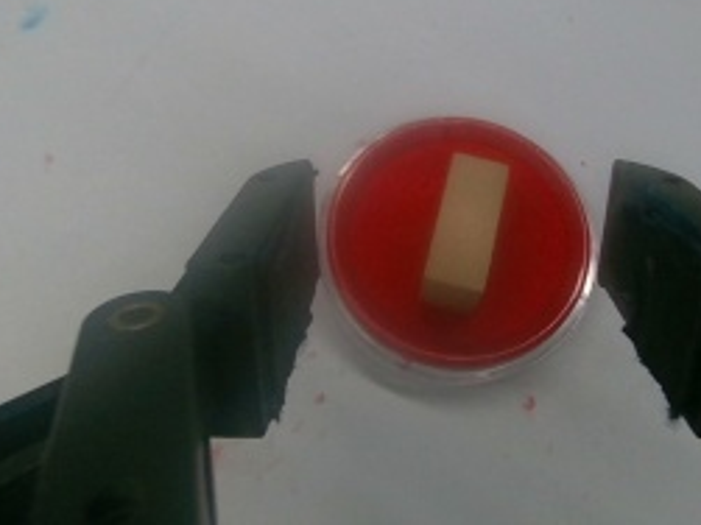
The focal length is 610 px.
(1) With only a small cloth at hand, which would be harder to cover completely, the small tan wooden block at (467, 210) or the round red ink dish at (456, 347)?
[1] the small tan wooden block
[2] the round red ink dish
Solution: 2
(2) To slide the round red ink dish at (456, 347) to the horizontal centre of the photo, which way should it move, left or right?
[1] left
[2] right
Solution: 1
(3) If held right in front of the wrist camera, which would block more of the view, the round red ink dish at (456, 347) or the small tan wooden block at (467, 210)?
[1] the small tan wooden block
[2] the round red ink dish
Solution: 2
